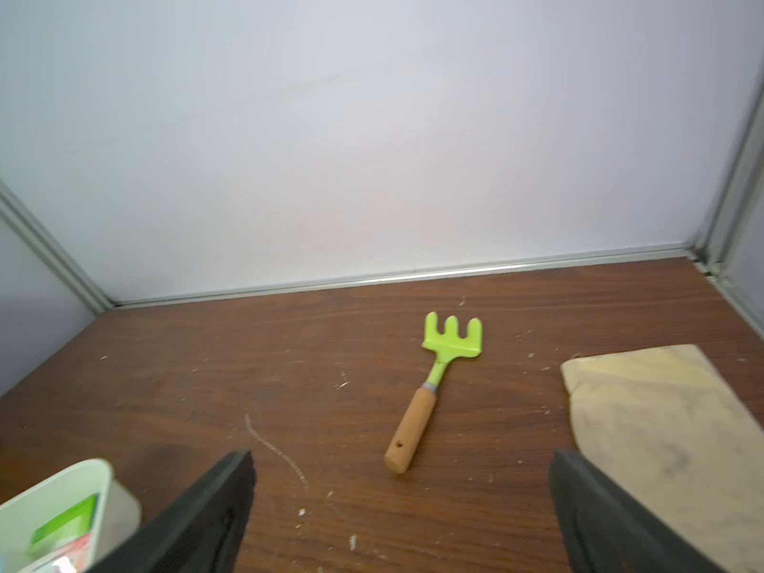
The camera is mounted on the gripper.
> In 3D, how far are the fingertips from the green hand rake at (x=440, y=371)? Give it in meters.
roughly 0.289 meters
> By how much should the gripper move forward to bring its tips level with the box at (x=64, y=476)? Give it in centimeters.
roughly 15.7 centimeters
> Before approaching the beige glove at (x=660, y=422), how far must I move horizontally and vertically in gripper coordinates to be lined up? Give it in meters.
0.228 meters right, then 0.127 meters down
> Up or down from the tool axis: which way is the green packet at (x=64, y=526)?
down
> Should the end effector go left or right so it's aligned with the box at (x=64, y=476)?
left
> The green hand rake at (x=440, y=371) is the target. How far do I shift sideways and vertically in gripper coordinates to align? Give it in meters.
0.062 meters right, then 0.160 meters down
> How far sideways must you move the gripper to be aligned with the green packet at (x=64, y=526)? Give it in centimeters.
32.1 centimeters left
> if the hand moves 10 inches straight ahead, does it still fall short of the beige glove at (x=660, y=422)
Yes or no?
no
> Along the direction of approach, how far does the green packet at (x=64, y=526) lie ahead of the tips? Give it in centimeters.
roughly 12.2 centimeters
